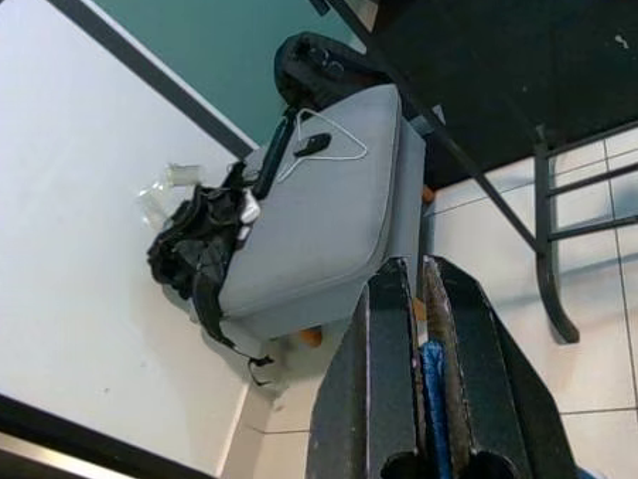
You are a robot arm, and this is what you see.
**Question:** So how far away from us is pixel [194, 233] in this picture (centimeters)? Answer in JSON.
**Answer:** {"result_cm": 126}

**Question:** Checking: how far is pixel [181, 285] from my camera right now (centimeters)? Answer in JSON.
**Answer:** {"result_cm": 127}

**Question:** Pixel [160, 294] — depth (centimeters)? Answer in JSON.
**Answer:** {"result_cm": 131}

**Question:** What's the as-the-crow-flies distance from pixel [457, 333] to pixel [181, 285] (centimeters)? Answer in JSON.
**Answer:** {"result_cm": 123}

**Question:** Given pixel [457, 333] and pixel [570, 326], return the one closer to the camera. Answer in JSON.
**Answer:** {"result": "pixel [457, 333]"}

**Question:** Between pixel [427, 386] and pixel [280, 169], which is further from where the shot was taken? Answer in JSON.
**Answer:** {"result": "pixel [280, 169]"}

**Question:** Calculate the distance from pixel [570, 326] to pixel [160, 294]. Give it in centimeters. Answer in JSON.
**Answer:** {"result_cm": 86}

